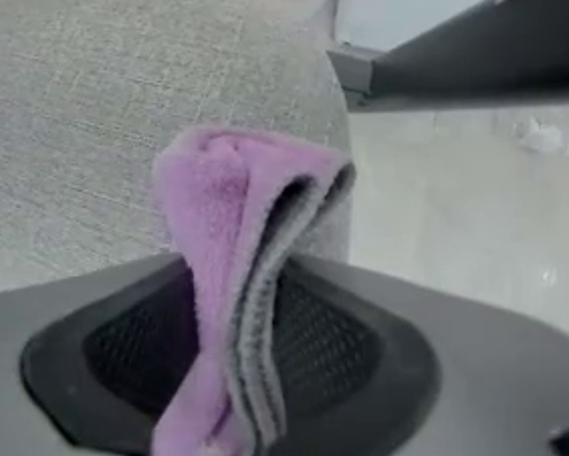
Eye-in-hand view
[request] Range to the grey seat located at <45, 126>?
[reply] about 4.9 inches
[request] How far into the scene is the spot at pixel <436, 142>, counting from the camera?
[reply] about 23.8 inches
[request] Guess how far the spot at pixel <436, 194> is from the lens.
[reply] about 24.4 inches
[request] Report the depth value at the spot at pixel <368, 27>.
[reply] about 19.3 inches
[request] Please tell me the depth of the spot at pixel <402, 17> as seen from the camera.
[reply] about 17.7 inches
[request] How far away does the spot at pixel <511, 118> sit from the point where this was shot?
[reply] about 24.2 inches
